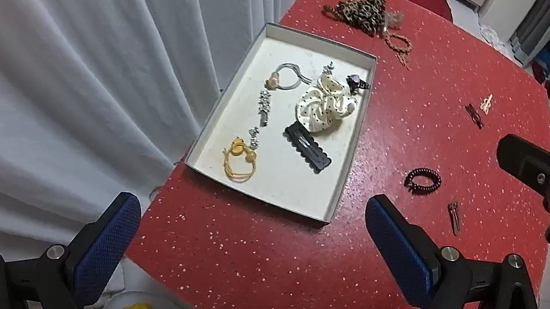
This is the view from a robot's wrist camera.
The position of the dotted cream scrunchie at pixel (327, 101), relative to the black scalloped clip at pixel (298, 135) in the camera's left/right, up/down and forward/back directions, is 0.038 m right, 0.047 m up and 0.021 m back.
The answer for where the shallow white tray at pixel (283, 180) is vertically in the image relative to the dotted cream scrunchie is down.
